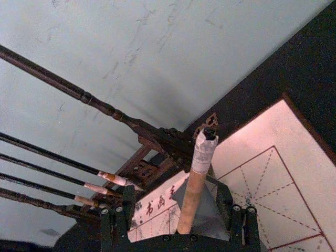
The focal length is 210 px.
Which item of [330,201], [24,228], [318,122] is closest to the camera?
[330,201]

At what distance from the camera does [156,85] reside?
360mm

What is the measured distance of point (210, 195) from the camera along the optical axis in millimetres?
215

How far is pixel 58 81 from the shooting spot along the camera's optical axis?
216 millimetres

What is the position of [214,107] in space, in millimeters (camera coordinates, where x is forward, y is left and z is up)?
(380, -87, 35)

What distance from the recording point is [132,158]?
30.5cm

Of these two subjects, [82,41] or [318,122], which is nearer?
[318,122]

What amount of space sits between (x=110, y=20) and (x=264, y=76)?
9.42 inches

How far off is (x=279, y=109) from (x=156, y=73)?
0.629ft

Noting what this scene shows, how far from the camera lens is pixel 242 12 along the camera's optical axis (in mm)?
285

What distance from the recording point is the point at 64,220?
2.344 ft

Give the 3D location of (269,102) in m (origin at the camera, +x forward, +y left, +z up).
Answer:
(0.285, -0.142, 0.032)

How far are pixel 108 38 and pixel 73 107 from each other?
153mm

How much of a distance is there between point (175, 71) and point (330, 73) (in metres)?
0.207

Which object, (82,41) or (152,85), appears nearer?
(82,41)

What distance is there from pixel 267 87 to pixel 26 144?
0.335 metres

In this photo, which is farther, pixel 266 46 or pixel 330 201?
pixel 266 46

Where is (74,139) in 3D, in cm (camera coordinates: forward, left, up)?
(44.1, 19.8, -2.8)

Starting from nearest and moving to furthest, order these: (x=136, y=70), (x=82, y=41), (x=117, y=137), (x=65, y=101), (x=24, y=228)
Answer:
(x=82, y=41)
(x=136, y=70)
(x=65, y=101)
(x=117, y=137)
(x=24, y=228)

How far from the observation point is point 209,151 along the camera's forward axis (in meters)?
0.150

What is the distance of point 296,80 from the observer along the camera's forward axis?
26.7 centimetres

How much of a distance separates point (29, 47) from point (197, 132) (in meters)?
0.300

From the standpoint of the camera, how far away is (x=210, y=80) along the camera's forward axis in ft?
1.171
